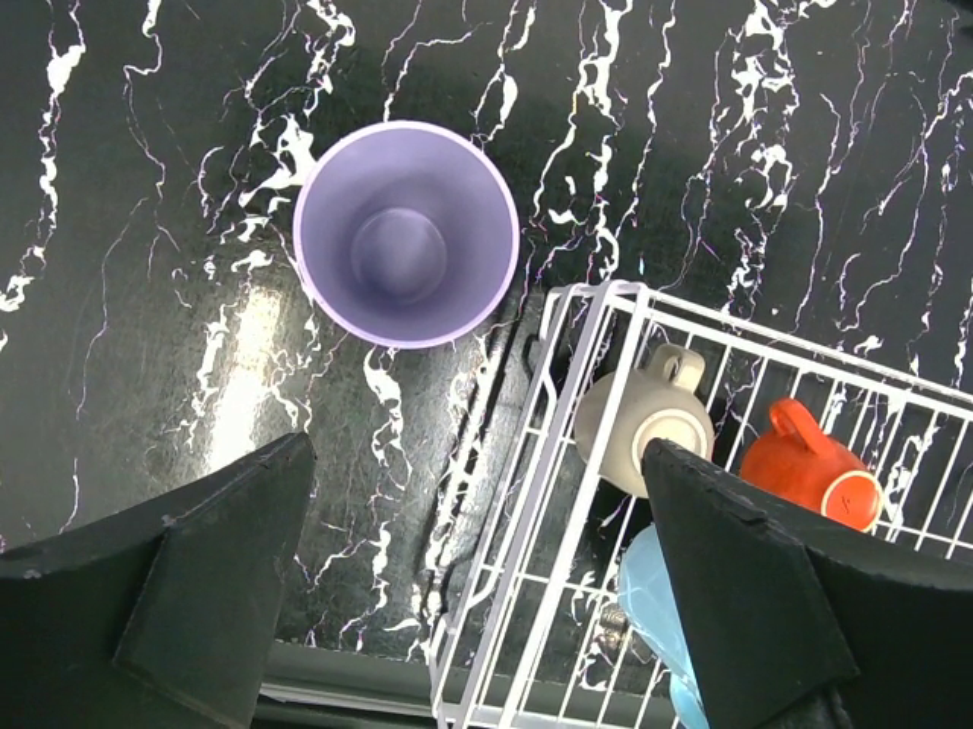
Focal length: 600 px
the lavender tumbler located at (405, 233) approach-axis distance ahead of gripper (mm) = 208
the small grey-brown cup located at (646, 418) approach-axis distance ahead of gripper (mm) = 88
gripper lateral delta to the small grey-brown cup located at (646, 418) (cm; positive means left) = -8
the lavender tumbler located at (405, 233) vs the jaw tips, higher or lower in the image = higher
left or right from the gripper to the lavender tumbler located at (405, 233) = left
